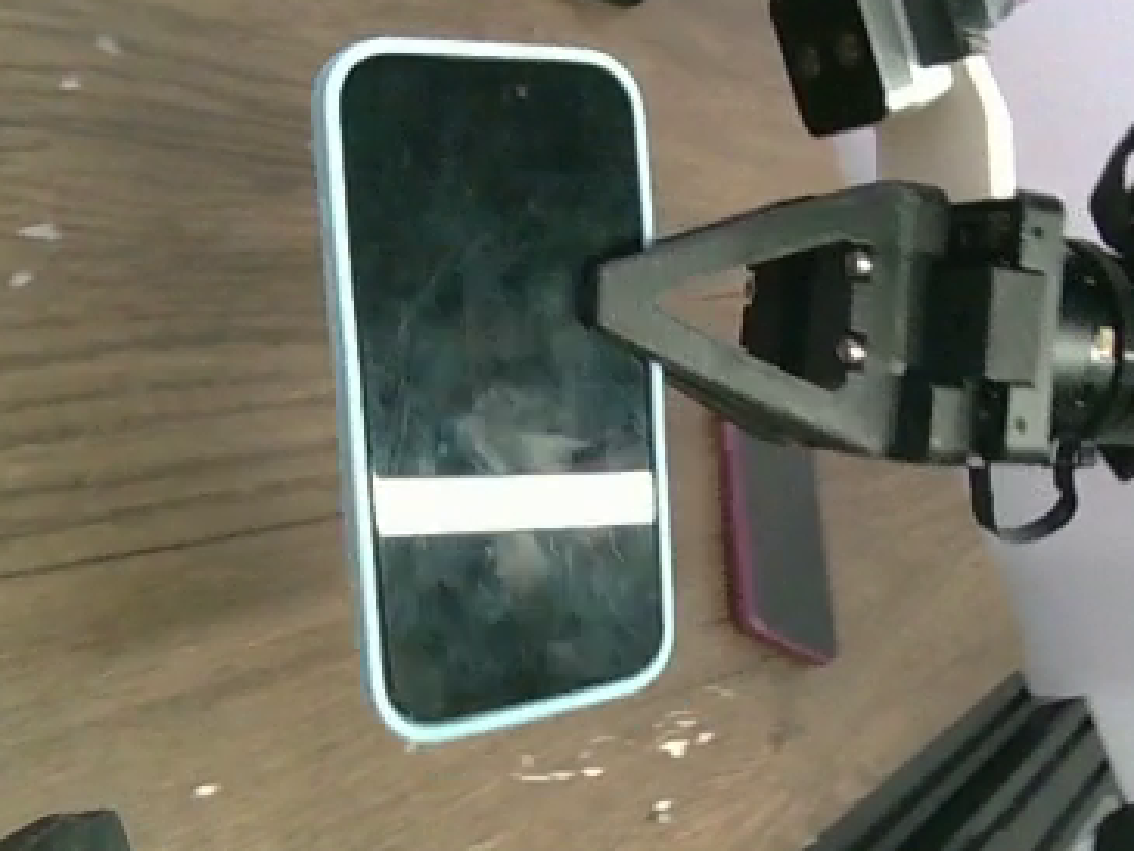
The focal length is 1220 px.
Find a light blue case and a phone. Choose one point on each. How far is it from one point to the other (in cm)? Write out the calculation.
Light blue case: pixel (355, 489), depth: about 25.2 cm
Phone: pixel (480, 163), depth: about 26.2 cm
Difference across the image: about 7.4 cm
Depth difference = 26.2 - 25.2 = 1.0 cm
Total distance = sqrt(difference across the image^2 + depth difference^2) = sqrt(7.4^2 + 1.0^2) = 7.5 cm
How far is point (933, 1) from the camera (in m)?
0.30
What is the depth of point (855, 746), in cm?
57.0
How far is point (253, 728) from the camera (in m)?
0.33
